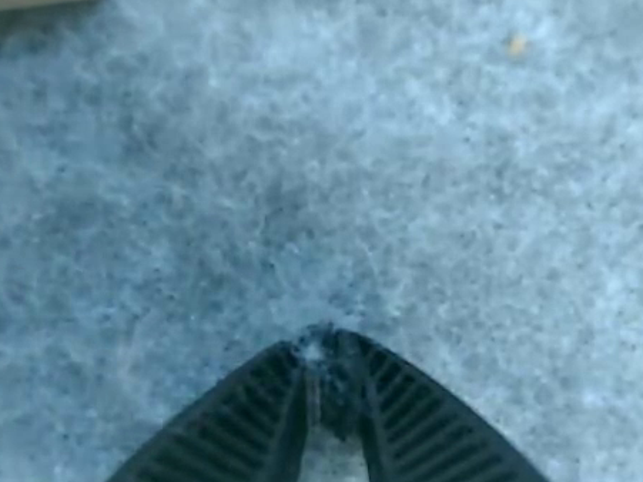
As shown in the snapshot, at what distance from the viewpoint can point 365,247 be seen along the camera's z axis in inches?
4.59

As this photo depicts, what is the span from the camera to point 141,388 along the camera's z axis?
0.410ft

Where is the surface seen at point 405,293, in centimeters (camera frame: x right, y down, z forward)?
(1.5, 1.0, 11.7)

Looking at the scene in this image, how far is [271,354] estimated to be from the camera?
11.3 cm

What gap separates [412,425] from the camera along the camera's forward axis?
0.097 metres

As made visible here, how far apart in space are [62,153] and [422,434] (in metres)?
0.080

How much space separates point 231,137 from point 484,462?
0.224 ft

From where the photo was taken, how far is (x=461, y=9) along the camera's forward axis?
10.9cm

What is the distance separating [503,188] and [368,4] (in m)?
0.040

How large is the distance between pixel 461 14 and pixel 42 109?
76 millimetres

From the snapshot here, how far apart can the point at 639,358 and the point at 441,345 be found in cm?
3.6

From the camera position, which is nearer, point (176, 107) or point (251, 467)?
point (251, 467)

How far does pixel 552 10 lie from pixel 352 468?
90mm

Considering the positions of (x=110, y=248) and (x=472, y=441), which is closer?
(x=472, y=441)

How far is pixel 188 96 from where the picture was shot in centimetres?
11.5

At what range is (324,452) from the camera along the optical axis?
0.121 m

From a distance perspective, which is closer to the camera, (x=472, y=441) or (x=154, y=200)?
(x=472, y=441)

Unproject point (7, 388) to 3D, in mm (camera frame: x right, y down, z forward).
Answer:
(-59, 28, 129)

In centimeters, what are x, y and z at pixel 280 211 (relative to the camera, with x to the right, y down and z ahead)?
(-0.7, -0.5, 11.7)

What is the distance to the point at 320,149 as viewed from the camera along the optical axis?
0.115 m

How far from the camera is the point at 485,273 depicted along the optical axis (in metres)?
0.115
